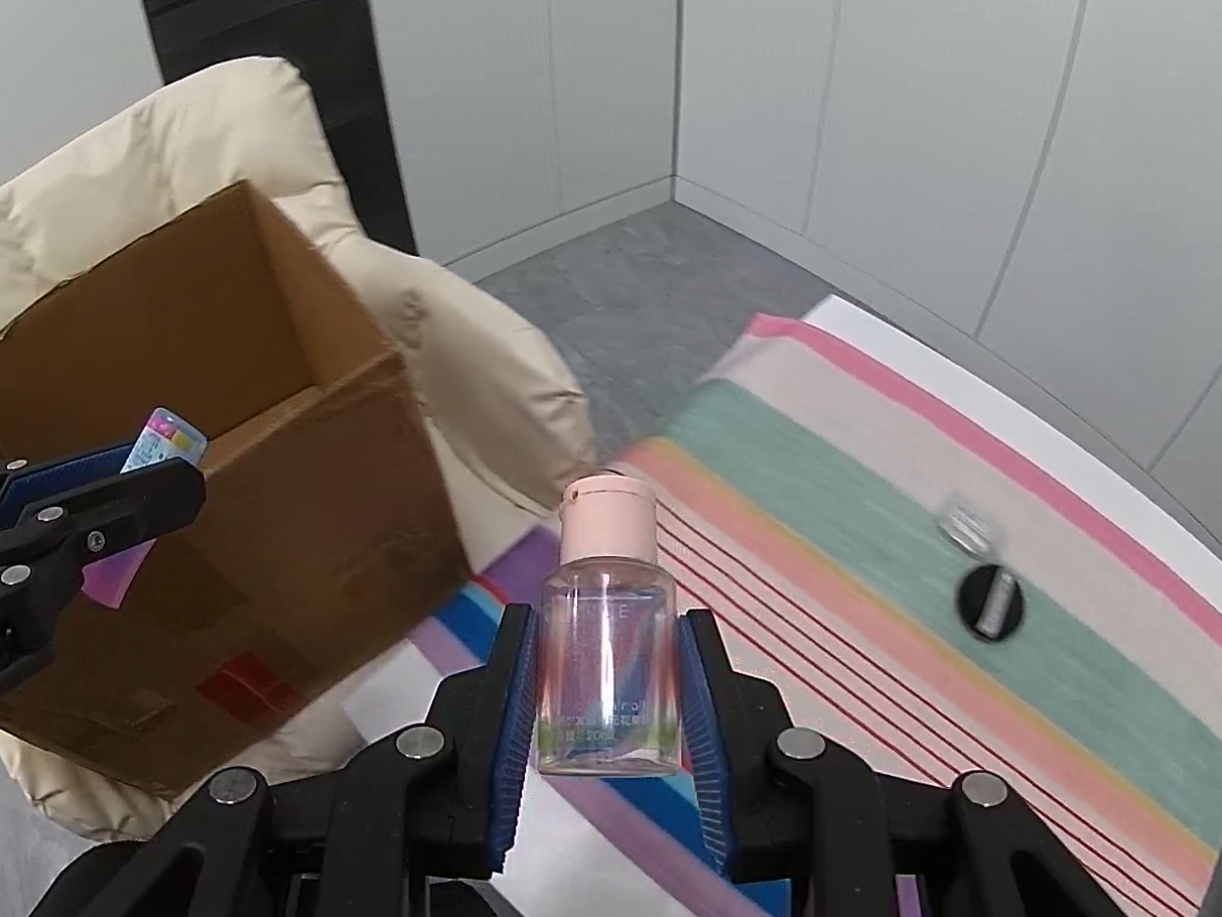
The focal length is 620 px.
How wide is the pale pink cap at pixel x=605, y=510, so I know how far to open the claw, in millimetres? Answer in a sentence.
A gripper closing on the pale pink cap at pixel x=605, y=510 needs an opening of about 19 mm.
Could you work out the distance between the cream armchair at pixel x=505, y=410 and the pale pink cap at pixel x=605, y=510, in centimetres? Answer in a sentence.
The segment joining the cream armchair at pixel x=505, y=410 and the pale pink cap at pixel x=605, y=510 has a length of 31.1 cm.
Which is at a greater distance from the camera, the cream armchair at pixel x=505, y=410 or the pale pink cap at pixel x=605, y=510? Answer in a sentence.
Between the cream armchair at pixel x=505, y=410 and the pale pink cap at pixel x=605, y=510, the more distant from the lens is the cream armchair.
